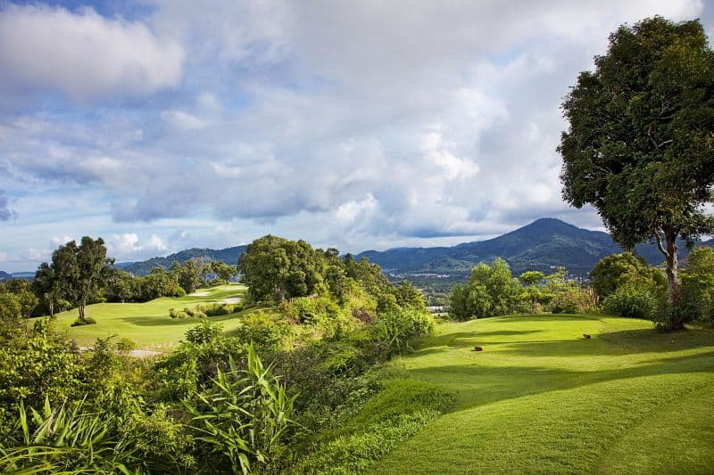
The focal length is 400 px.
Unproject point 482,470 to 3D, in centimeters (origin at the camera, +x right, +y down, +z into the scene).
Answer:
(145, 269, 459)

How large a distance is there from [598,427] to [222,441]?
16.9ft

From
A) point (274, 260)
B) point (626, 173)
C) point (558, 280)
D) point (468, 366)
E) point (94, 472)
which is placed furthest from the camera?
point (274, 260)

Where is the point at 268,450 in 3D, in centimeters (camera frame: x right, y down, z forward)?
(-140, 337, 628)

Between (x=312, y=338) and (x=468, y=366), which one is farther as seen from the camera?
(x=312, y=338)

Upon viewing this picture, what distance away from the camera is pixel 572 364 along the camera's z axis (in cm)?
877

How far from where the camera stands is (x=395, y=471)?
16.9ft

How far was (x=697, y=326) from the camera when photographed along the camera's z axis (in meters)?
12.5

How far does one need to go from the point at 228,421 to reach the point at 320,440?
1583 mm

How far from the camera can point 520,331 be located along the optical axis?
1457 cm

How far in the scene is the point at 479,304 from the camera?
36562 millimetres

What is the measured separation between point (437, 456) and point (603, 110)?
39.4 ft

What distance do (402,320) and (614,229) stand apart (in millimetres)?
7647

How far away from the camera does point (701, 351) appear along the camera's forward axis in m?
8.91

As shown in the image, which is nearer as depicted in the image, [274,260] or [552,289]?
[552,289]

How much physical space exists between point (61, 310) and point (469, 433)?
1930 inches

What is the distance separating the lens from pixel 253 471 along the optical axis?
19.4 ft

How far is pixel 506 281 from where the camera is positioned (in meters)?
37.7

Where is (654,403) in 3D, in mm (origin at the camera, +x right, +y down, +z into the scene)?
(4054, 2261, 5418)

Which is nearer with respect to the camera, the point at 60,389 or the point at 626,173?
the point at 60,389

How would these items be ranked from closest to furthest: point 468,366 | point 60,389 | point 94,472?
point 94,472 < point 60,389 < point 468,366

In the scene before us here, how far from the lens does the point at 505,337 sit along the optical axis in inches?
535

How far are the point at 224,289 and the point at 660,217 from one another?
73.9 m
